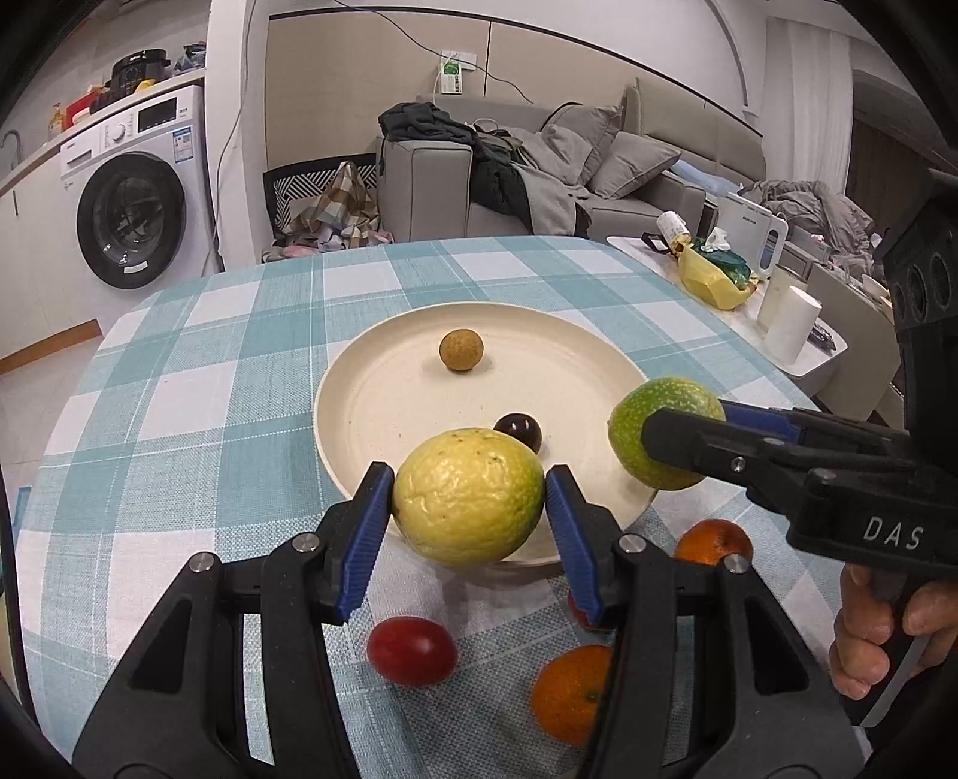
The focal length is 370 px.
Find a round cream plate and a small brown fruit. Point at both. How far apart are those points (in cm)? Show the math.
Round cream plate: pixel (387, 393), depth ≈ 22.3 cm
Small brown fruit: pixel (460, 350), depth ≈ 23.3 cm
Offset in the image plane ≈ 5.2 cm
Depth offset = 23.3 - 22.3 = 1.0 cm
Straight-line distance = sqrt(offset in the image plane^2 + depth offset^2) = sqrt(5.2^2 + 1.0^2) = 5.3 cm
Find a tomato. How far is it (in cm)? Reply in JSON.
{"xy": [411, 650], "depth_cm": 9.5}
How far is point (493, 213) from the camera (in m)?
1.08
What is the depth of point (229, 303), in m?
0.31
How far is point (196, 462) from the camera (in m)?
0.17
